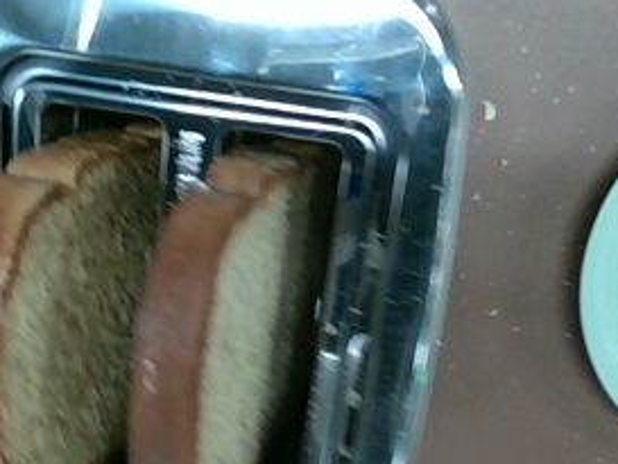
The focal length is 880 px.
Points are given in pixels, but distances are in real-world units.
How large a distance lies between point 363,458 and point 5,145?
143mm

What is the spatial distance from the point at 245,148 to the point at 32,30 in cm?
6.6

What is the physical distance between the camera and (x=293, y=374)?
0.937 ft

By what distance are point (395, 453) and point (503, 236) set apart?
189 mm

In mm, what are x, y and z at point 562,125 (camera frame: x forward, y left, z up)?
(422, -121, 50)

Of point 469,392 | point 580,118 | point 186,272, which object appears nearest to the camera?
point 186,272

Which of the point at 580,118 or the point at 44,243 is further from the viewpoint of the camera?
the point at 580,118

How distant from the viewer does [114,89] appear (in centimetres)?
25.1

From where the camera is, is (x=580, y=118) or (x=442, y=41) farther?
(x=580, y=118)

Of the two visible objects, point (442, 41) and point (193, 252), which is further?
point (442, 41)

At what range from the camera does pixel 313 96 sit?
0.812 feet

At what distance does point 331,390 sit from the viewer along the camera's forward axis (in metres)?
0.267

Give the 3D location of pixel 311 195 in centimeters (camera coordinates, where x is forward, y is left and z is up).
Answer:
(26.5, -0.1, 1.0)

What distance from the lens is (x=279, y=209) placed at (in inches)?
9.73

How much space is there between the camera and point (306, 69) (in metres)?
0.246

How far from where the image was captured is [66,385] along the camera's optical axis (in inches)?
10.14

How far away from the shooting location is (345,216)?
0.840 feet

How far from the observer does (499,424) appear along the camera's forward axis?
457mm

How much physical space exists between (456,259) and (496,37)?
10.7cm

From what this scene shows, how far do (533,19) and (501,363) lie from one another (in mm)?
170

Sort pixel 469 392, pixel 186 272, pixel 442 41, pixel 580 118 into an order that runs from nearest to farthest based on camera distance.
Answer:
pixel 186 272 < pixel 442 41 < pixel 580 118 < pixel 469 392

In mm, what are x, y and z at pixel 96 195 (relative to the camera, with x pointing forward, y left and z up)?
(255, 61, 10)

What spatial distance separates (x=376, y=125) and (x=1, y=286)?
0.356ft
